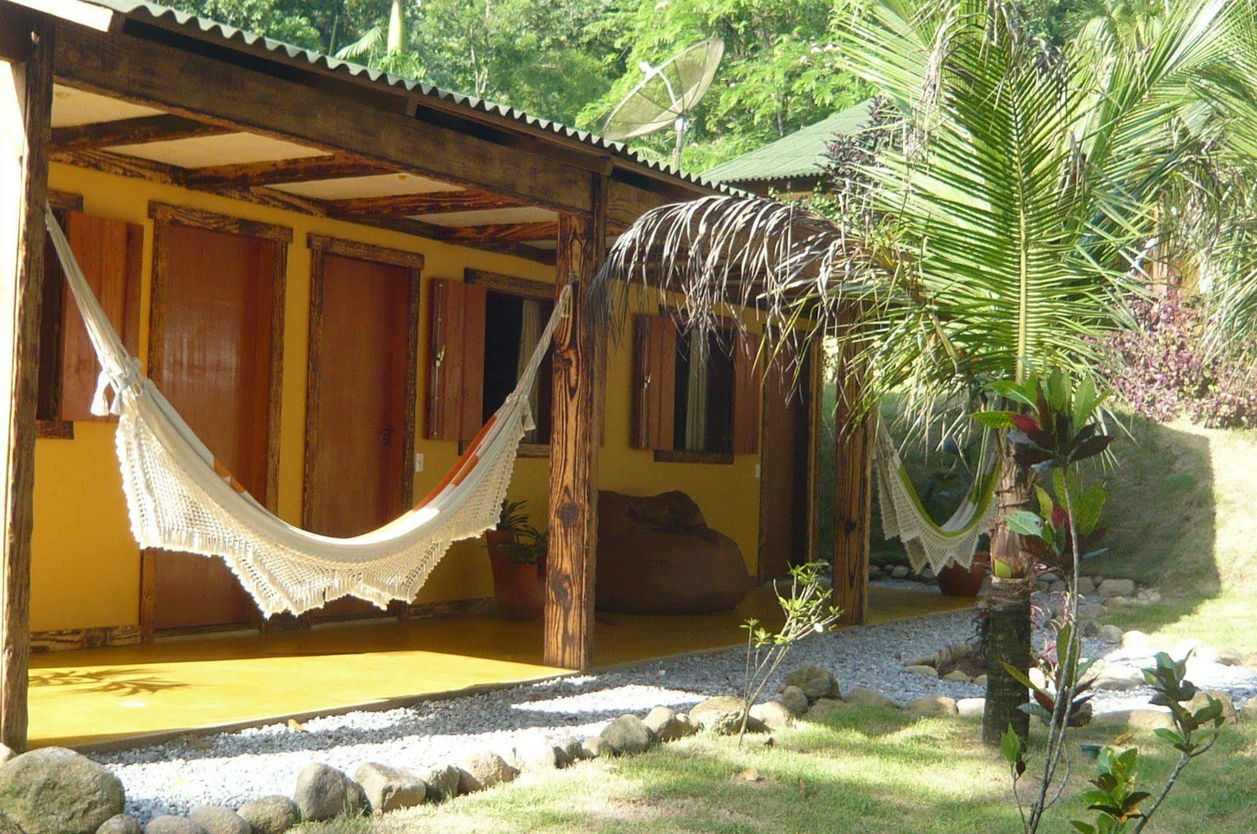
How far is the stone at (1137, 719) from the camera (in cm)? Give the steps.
Endpoints: (1092, 721), (1170, 716)
Physical size ≈ 28.8 cm
Size in pixels = √((1170 − 1092)² + (721 − 716)²) = 78 px
Focal length ≈ 1250 px
Distance from the camera = focal length × physical size ÷ size in pixels = 1250 × 28.8 ÷ 78 = 461.5 cm
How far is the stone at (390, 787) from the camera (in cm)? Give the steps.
Endpoints: (355, 781), (423, 781)
Physical size ≈ 18.0 cm
Size in pixels = 423 − 355 = 68 px
Distance from the camera = focal length × physical size ÷ size in pixels = 1250 × 18.0 ÷ 68 = 330.9 cm
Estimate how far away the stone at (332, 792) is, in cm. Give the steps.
Endpoints: (293, 795), (363, 795)
Physical size ≈ 17.5 cm
Size in pixels = 363 − 293 = 70 px
Distance from the camera = focal length × physical size ÷ size in pixels = 1250 × 17.5 ÷ 70 = 312.5 cm
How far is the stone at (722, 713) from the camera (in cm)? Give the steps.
Endpoints: (690, 721), (760, 721)
Physical size ≈ 24.4 cm
Size in pixels = 760 − 690 = 70 px
Distance from the camera = focal length × physical size ÷ size in pixels = 1250 × 24.4 ÷ 70 = 435.7 cm
